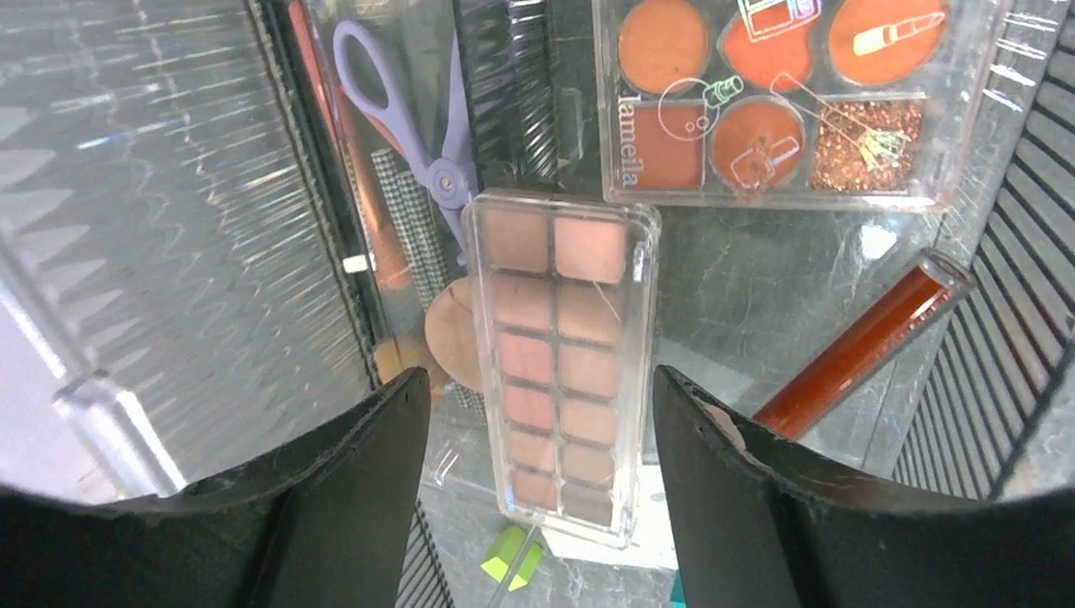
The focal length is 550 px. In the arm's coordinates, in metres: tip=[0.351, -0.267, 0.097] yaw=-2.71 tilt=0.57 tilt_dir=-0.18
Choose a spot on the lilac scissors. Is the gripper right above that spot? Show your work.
Lilac scissors: pixel (445, 174)
Spot straight below the gripper: (565, 342)
Gap right in the picture ≈ -0.063 m
Gap up in the picture ≈ 0.031 m
Picture right, in the arm's axes = (cos(yaw), sin(yaw)) = (cos(-2.71), sin(-2.71)) = (-0.908, -0.418)
Picture up, in the arm's axes = (-sin(yaw), cos(yaw)) = (0.418, -0.908)
Move = gap right × picture right + gap up × picture up = -0.063 × (-0.908, -0.418) + 0.031 × (0.418, -0.908) = (0.070, -0.002) m
Goal = tip + move = (0.351, -0.267) + (0.070, -0.002) = (0.421, -0.269) m
Length of the move = √(0.070² + (-0.002)²) = 0.070 m
Lined up (within 0.02 m)? 0.070 ≥ 0.02, so no
